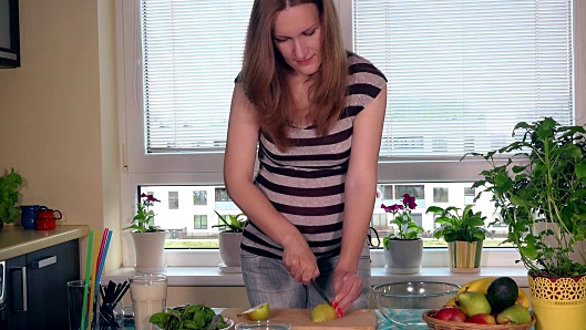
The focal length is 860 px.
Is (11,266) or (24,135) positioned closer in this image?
(11,266)

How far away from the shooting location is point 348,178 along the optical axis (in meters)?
2.18

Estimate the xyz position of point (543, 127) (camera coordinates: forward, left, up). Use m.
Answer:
(1.67, -0.49, 0.07)

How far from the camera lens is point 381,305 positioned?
1840mm

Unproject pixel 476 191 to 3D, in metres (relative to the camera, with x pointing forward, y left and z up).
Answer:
(3.59, -0.77, -0.11)

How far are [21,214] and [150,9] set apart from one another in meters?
1.03

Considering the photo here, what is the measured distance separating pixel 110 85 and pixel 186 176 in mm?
506

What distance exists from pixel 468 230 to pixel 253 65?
1.56 m

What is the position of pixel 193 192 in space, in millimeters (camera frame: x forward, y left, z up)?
(3730, 435, -118)

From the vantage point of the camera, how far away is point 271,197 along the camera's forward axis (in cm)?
228

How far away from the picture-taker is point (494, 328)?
5.16 ft

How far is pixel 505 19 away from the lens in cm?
352

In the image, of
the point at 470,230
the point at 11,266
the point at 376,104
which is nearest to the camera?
the point at 376,104

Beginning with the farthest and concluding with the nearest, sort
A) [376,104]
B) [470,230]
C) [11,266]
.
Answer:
[470,230] > [11,266] > [376,104]

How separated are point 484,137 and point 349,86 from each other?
1509mm

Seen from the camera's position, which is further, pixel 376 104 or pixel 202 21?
pixel 202 21

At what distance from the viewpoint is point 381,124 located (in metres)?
2.18

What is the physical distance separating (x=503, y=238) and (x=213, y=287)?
1.23m

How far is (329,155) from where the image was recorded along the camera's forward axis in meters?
2.19

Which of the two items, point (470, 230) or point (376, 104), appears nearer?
point (376, 104)

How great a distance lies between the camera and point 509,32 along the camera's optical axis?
11.6 feet

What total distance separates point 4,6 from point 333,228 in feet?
6.31

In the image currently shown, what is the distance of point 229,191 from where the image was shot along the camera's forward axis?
2.18 meters
